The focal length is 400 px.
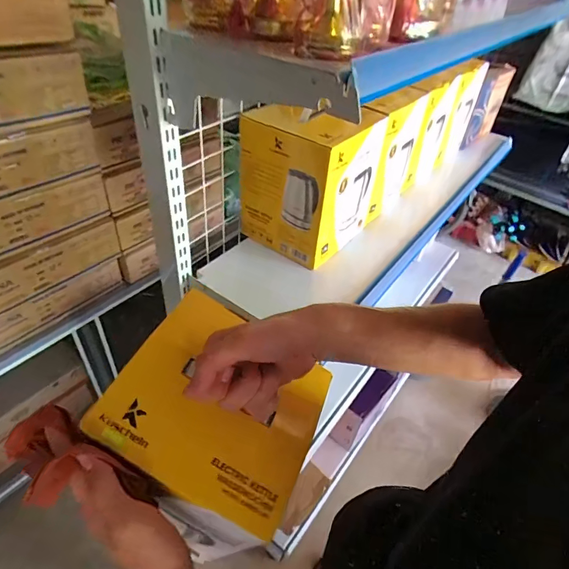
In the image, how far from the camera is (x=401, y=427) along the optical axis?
1644 mm

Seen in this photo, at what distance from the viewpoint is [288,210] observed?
2.428 ft

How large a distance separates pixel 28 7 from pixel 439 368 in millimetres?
958

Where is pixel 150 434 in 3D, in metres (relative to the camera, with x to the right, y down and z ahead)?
(-0.119, 0.133, 0.357)

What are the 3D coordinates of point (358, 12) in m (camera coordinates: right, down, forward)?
(0.074, -0.273, 0.403)

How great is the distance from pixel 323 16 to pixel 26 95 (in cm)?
73.6

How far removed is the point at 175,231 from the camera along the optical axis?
2.204 feet

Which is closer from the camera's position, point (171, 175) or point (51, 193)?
point (171, 175)

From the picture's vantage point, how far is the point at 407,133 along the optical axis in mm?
842

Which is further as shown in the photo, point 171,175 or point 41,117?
point 41,117

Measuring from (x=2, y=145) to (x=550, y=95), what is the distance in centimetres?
248.7

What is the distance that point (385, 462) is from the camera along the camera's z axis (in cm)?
158.7

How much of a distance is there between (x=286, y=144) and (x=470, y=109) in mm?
790

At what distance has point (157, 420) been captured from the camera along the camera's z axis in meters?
0.369

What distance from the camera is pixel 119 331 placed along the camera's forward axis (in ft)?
4.482

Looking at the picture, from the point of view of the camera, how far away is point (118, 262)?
48.23 inches

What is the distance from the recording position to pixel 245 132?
717 millimetres

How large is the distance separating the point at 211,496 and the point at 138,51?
20.55 inches

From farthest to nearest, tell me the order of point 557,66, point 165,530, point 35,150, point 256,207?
1. point 557,66
2. point 35,150
3. point 256,207
4. point 165,530

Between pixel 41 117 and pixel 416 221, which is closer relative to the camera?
pixel 41 117

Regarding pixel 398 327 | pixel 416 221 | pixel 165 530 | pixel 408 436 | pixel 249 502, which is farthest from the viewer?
pixel 408 436

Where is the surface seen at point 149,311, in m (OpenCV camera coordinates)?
(-0.484, 0.096, 1.439)

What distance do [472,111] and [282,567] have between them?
4.837 feet
